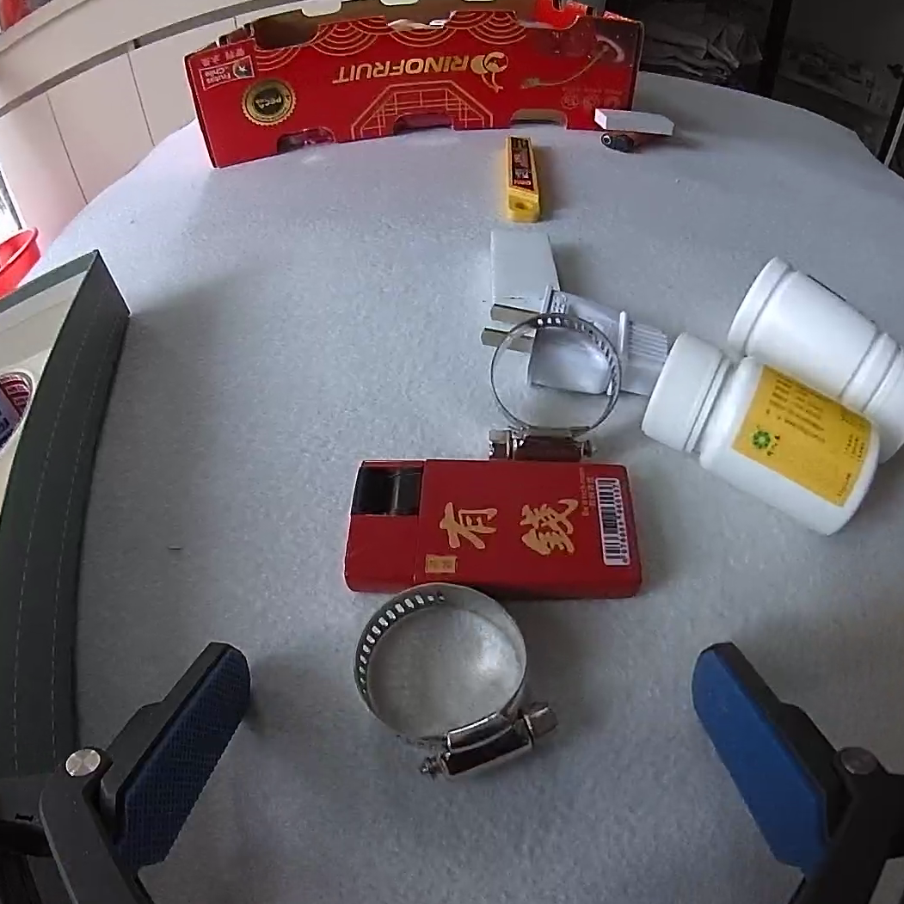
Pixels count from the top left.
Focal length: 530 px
If a torch held at the camera lights two identical objects, which ends up lit more weakly, the white adapter or the white block seen at x=634, y=121? the white block
In top-left-origin pixel coordinates, is the y of the white adapter minus the y of the white block seen at x=634, y=121 positive or negative? positive
Suppose scene points in front of the lens get negative z values. Which object's z is the maximum of the two, the white adapter or the white block seen at x=634, y=121? the white adapter
